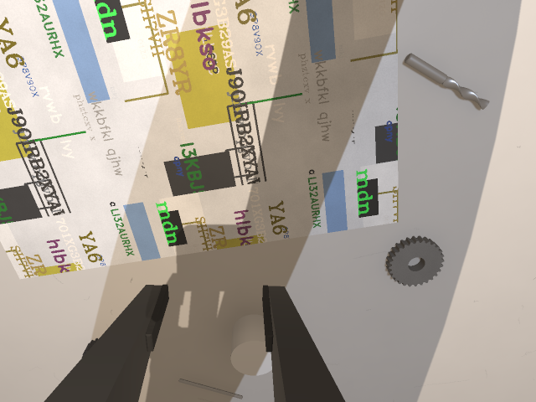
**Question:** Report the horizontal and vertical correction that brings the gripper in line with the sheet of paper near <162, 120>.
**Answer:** 1.6 inches left, 2.0 inches up

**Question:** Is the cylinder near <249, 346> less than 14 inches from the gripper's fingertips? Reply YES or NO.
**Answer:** YES

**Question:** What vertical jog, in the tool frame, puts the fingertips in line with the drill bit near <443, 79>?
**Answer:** 3.0 inches up

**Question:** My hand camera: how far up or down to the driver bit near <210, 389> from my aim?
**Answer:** 7.8 inches down

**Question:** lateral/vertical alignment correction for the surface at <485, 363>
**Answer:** 9.0 inches right, 6.7 inches down

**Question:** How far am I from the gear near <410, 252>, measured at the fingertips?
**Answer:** About 7.1 inches

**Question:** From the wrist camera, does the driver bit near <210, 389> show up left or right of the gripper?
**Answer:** Left

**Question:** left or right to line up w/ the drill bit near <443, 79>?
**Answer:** Right

